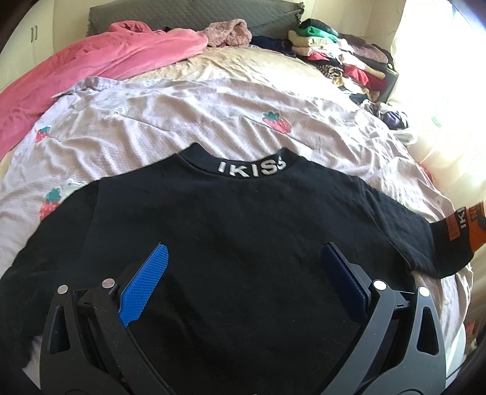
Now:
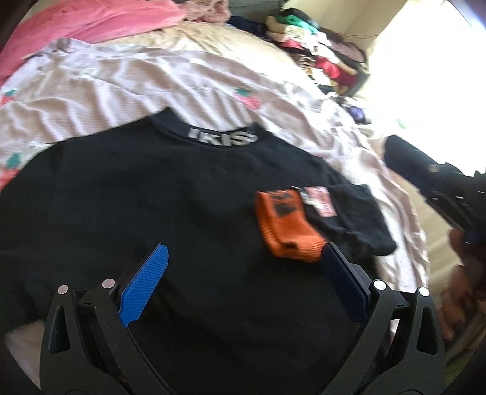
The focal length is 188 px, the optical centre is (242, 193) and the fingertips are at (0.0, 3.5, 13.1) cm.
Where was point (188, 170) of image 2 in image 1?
[217, 204]
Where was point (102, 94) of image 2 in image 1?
[132, 133]
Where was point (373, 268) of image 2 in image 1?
[409, 284]
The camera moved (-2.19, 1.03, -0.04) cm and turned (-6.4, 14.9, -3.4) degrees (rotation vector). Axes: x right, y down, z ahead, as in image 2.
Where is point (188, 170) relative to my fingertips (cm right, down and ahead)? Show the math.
Same point in image 1: (217, 204)
Lens distortion: small
With the camera's turn undone = (217, 204) rotated by (6.4, -14.9, 3.4) degrees = (164, 180)
Parallax in x = 164 - 188 = -24 px
Pixels from centre = 164 - 242 = -78 px
Depth = (focal length · move right - pixels from centre · move ahead) / parallax = (188 · (-2.19) - (-78) · (-0.04)) / (-24) = (-411.72 - 3.12) / (-24) = -414.84 / (-24) = 17.3 cm
Right of the camera ≈ -5.1 cm
Down from the camera ≈ -2.3 cm
From the fingertips = (right, down, depth) - fingertips = (-5.1, -2.3, 17.3) - (0.0, 3.5, 13.1) = (-5.1, -5.8, 4.2) cm
Between the fingers? no
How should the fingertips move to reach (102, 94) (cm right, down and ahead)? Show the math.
Same point in image 1: (132, 133)
Lens distortion: too large to triangulate
Depth ≈ 18.0 cm
Right of the camera ≈ -19.8 cm
Down from the camera ≈ -13.9 cm
From the fingertips = (right, down, depth) - fingertips = (-19.8, -13.9, 18.0) - (0.0, 3.5, 13.1) = (-19.8, -17.4, 4.9) cm
Between the fingers? no
